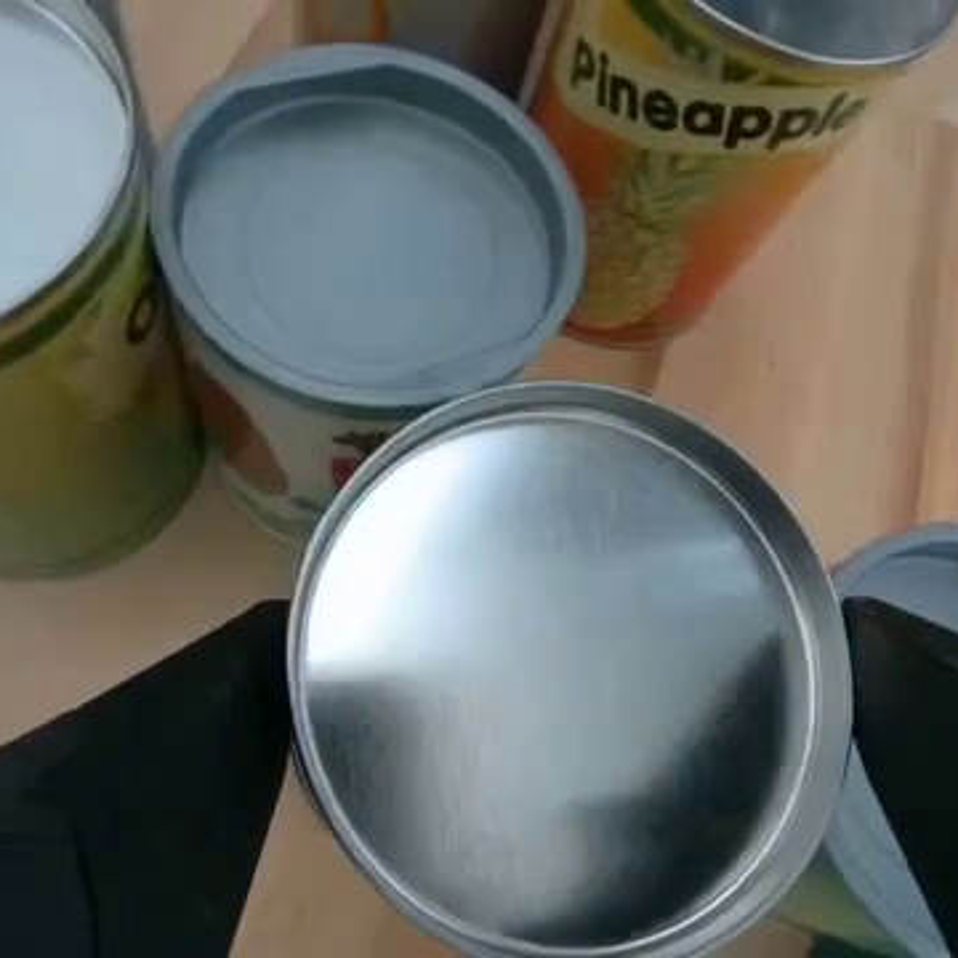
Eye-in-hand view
end effector tip to the grey lid at column 570, row 679 distance (inches): 0.4
the can at column 701, row 102 left-right relation to gripper: right
TCP to the can at column 701, row 102 along tool axis (inches): 2.7
